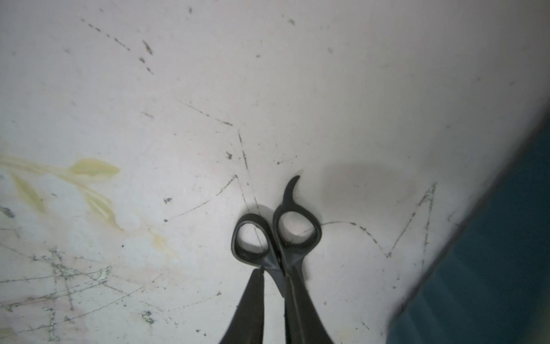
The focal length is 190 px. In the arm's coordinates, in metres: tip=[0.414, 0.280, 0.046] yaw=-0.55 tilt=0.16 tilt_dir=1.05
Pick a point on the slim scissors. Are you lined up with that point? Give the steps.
Slim scissors: pixel (283, 256)
Going straight down, the gripper lands at: (273, 247)
Error right in the image: about 0.006 m
Error up in the image: about -0.006 m
Image right, in the arm's axes = (cos(yaw), sin(yaw)) = (cos(-0.55), sin(-0.55)) = (0.853, -0.523)
Image up, in the arm's axes = (-sin(yaw), cos(yaw)) = (0.523, 0.853)
Move = error right * image right + error up * image up = 0.006 * (0.853, -0.523) + (-0.006) * (0.523, 0.853) = (0.002, -0.008) m
Target = tip + move = (0.414, 0.280) + (0.002, -0.008) = (0.416, 0.272) m
Length of the move = sqrt(0.002^2 + (-0.008)^2) = 0.008 m
Lined up (within 0.02 m)? 0.008 < 0.02, so yes
